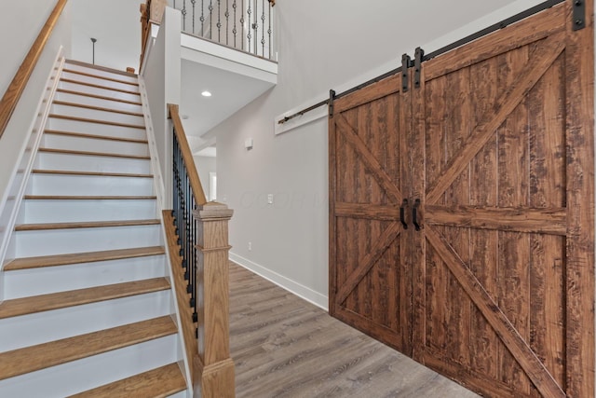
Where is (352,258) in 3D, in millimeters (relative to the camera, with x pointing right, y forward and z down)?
(507, 2490, 554)

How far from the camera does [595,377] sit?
1.26 meters

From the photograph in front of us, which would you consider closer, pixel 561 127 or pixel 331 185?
pixel 561 127

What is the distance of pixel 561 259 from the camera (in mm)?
1362

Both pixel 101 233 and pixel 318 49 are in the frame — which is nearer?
pixel 101 233

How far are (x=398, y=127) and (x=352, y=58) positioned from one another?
89cm

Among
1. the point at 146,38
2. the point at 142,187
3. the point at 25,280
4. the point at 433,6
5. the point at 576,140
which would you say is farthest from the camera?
the point at 146,38

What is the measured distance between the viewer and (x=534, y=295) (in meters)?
1.45

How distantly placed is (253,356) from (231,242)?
3.22m

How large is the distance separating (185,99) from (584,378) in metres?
4.79

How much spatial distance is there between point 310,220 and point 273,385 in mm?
1665

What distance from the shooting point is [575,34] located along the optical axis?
4.25 feet

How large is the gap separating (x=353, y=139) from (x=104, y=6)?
17.1ft

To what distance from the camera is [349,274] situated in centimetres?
251

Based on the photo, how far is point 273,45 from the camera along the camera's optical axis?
3.57 metres

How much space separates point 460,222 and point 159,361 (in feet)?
6.61

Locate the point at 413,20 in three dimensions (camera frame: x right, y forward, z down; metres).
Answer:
(0.87, 2.01, -1.34)

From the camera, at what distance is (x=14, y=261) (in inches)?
63.7

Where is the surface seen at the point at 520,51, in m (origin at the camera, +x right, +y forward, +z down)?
(1.23, 1.49, -0.82)

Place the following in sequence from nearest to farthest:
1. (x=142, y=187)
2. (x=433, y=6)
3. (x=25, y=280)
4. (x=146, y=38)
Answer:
(x=25, y=280) → (x=433, y=6) → (x=142, y=187) → (x=146, y=38)

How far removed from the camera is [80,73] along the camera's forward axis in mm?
3512

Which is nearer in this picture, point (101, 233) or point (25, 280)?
point (25, 280)

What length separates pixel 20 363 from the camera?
124 cm
